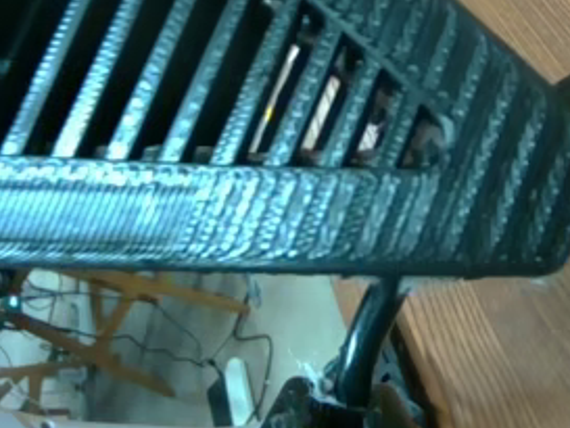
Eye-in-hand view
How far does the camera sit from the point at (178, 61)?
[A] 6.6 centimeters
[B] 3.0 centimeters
A
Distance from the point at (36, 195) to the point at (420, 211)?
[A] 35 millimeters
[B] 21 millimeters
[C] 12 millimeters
A
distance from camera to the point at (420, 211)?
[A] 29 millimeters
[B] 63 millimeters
B
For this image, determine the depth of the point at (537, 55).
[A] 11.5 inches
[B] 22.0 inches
B
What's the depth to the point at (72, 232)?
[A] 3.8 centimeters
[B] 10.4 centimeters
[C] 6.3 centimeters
C
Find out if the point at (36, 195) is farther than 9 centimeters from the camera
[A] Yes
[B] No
B
